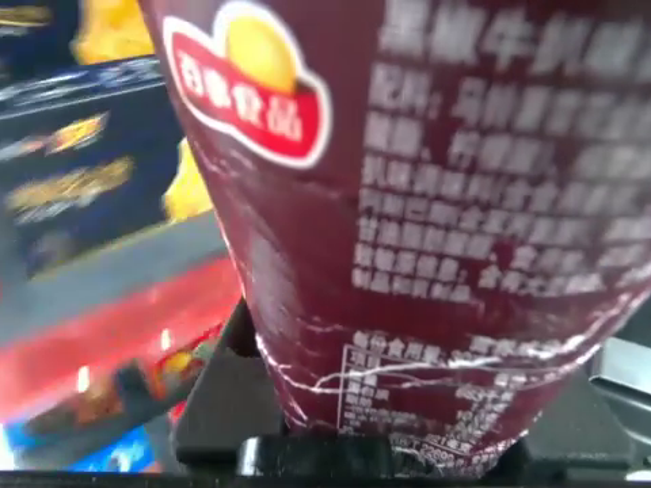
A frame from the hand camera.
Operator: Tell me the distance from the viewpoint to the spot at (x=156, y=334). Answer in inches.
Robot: 11
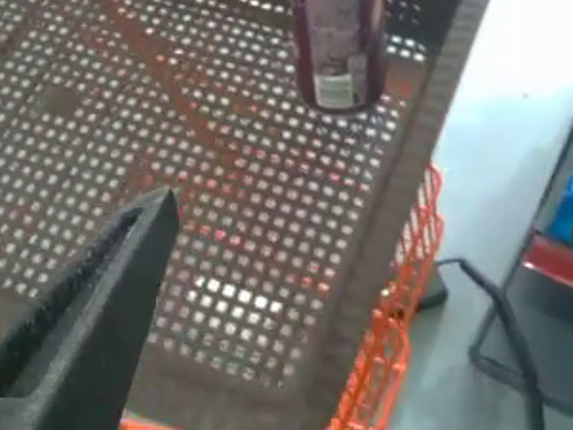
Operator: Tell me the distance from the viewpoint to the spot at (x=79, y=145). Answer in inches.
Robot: 18
